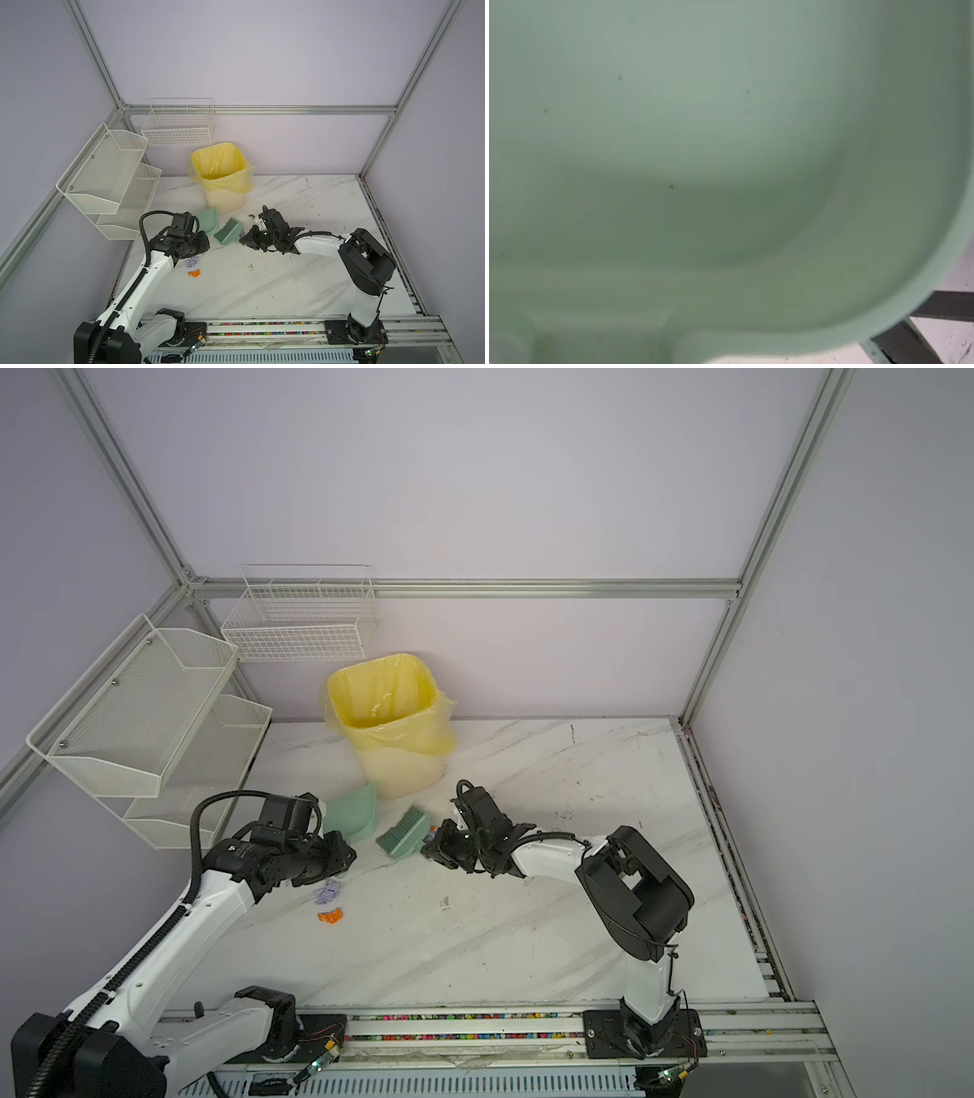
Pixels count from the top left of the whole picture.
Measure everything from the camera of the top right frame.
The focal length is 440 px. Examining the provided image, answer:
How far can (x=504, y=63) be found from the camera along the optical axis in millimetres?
89

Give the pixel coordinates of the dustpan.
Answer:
(587, 65)

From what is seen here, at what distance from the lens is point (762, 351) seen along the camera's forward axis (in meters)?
0.077

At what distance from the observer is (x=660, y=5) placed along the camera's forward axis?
0.097 metres

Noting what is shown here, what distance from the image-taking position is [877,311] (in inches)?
3.36
